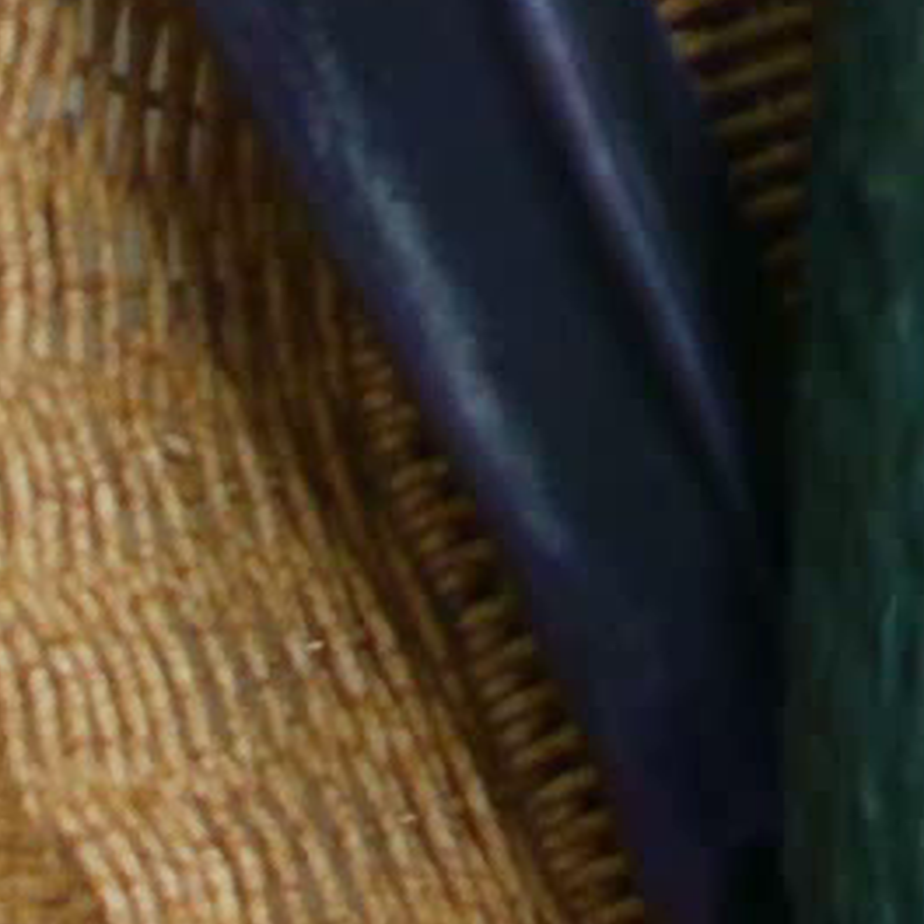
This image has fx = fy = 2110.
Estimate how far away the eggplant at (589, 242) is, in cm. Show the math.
Real size ≈ 3.4 cm
Endpoints: (394, 342), (715, 179)
Apparent size = √((715 - 394)² + (342 - 179)²) = 360 px
Distance = focal length · real size / apparent size = 2110 · 3.4 / 360 = 19.9 cm
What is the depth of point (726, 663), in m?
0.197
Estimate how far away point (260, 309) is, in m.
0.238
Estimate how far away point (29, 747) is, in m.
0.195
